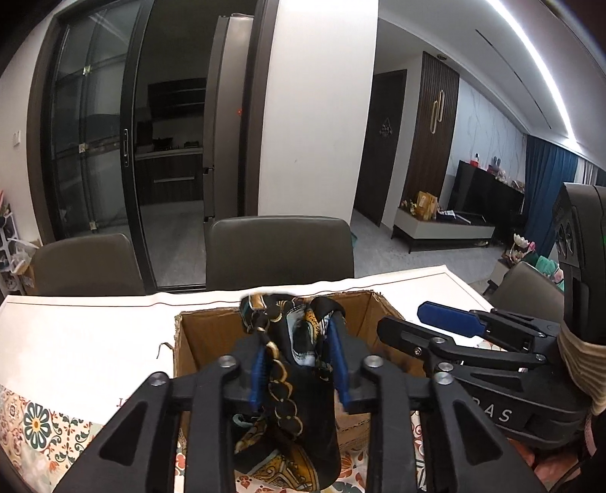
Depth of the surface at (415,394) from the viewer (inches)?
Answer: Approximately 2.4 in.
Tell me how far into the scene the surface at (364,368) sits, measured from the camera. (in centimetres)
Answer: It's about 7.3 cm away.
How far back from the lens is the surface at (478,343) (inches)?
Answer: Maybe 14.9 in.
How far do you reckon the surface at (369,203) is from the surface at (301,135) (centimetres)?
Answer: roughly 220.7 cm
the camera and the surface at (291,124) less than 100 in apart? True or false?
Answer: true
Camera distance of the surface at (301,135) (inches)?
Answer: Estimated at 44.8 in.
